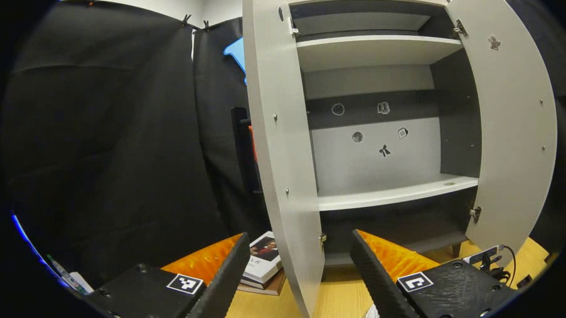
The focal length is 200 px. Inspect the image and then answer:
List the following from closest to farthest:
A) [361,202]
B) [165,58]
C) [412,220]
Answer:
[361,202], [412,220], [165,58]

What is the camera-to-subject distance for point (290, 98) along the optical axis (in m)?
0.290

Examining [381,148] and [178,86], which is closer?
[381,148]

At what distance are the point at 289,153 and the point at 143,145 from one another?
2.193 ft

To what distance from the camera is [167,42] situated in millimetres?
680

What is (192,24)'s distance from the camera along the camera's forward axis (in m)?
0.850

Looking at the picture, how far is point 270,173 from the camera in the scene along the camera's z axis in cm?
19.6

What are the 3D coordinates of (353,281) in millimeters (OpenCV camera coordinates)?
(203, 439, 485)

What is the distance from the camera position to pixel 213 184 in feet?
2.987

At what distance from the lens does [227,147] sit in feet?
2.866

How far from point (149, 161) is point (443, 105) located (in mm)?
1078

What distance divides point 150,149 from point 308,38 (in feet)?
2.486

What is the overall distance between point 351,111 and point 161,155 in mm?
741

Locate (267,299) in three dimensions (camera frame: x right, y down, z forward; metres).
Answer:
(-0.062, 0.482, 0.465)

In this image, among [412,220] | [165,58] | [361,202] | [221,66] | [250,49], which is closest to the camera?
[250,49]

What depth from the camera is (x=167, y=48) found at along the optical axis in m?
0.690

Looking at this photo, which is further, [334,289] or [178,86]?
[178,86]

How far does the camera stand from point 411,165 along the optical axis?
58.9cm

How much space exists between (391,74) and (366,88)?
0.109 meters

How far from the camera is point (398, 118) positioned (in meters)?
0.565

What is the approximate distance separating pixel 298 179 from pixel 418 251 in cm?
43.5

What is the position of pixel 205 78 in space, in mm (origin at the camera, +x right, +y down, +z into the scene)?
(-397, -442, 873)
